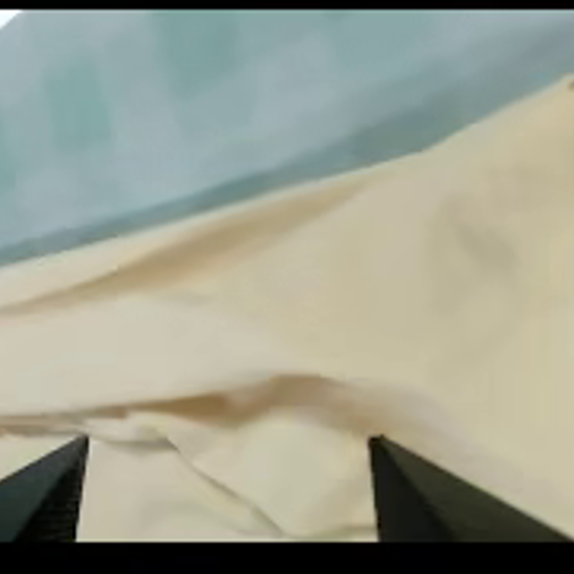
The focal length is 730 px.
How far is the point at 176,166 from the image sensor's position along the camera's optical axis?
0.32 m

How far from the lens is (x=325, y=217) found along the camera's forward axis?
272 mm

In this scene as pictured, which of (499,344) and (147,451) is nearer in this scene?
(499,344)

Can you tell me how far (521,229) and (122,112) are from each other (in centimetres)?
18.4

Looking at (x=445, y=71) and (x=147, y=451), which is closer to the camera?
(x=445, y=71)

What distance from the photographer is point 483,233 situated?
24.1cm

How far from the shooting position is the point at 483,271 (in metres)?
0.24

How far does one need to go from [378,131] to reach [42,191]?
191 millimetres

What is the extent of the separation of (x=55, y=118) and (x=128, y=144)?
52mm

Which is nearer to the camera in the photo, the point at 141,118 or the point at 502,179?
the point at 502,179

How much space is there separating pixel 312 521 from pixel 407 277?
11.1cm

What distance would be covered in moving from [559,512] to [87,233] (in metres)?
0.24

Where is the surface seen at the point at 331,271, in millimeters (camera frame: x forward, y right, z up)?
(269, 16, 6)

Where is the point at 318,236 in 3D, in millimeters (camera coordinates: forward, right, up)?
(274, 12, 19)

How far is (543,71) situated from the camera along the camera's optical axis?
0.23 metres

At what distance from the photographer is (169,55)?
0.31m

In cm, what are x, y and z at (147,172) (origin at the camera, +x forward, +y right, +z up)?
(32.4, -6.3, 5.1)

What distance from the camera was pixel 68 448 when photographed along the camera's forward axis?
0.580ft

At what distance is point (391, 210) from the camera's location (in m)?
0.25

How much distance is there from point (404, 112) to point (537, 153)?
0.05 metres

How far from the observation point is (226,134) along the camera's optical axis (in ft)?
0.97
